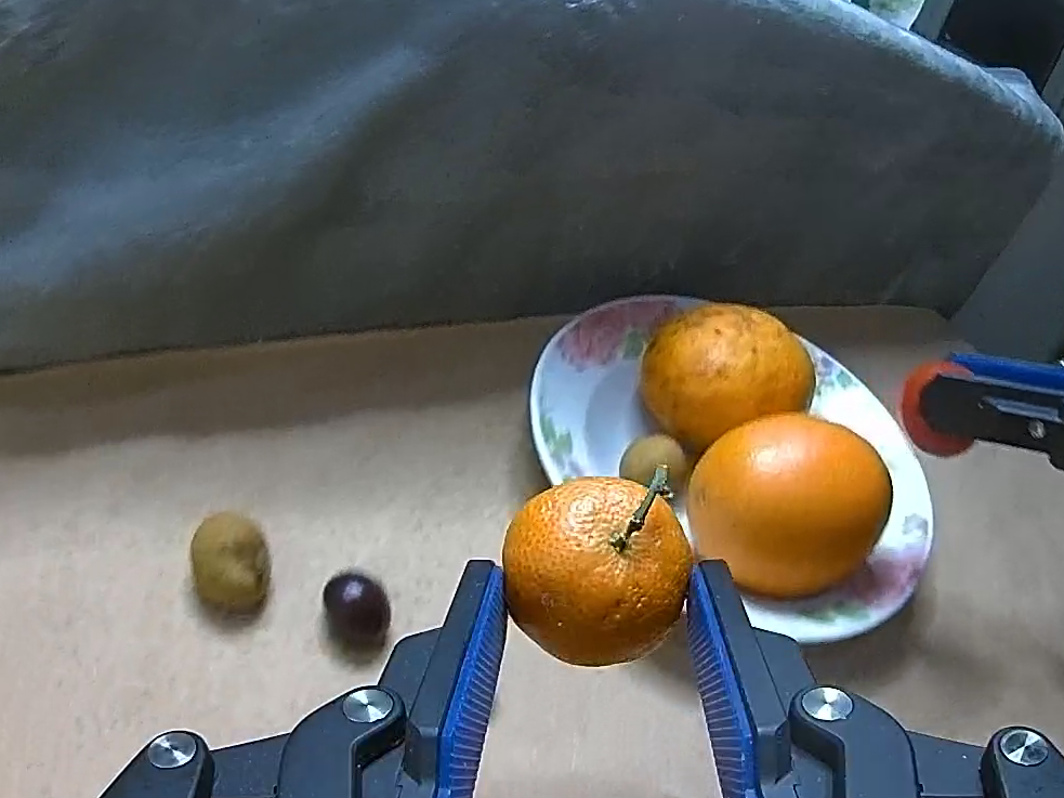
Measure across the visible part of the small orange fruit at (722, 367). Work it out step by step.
Real size ~ 6.8 cm
Opposite edges: (642, 398), (798, 340)
Apparent size = sqrt((798 - 642)**2 + (398 - 340)**2) = 166 px
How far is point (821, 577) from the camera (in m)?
0.215
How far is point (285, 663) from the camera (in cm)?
17.7
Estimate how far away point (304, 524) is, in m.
0.211
